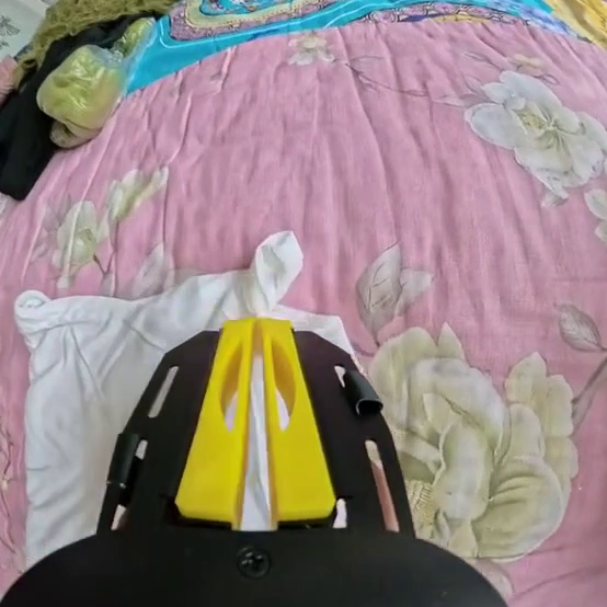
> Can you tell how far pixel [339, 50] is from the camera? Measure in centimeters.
24.6 centimeters
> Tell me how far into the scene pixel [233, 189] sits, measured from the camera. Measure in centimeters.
22.6 centimeters
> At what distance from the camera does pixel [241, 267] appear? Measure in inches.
8.3 inches
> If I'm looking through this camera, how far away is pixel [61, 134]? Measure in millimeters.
303 millimeters
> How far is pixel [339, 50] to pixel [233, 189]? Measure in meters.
0.187 meters
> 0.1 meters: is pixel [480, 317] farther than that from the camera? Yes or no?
yes
